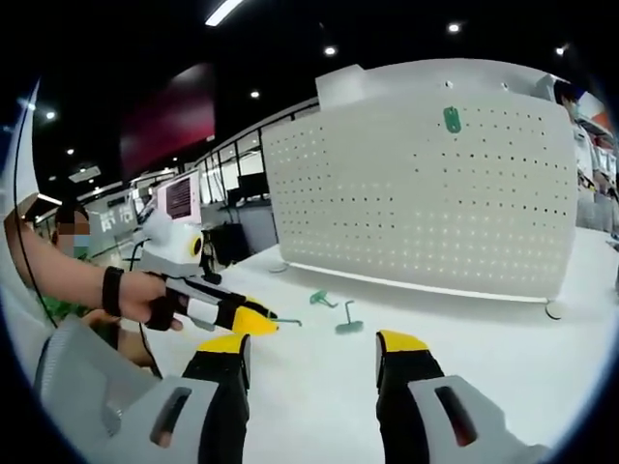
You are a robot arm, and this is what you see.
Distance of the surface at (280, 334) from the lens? 30.8 cm from the camera.
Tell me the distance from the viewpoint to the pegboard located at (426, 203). 31.0 cm from the camera.
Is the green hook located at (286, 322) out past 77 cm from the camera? No.
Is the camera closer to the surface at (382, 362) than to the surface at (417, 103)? Yes.
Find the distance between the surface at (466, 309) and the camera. Depth: 26.9 cm.
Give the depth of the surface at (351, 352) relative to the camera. 25.3 cm from the camera.
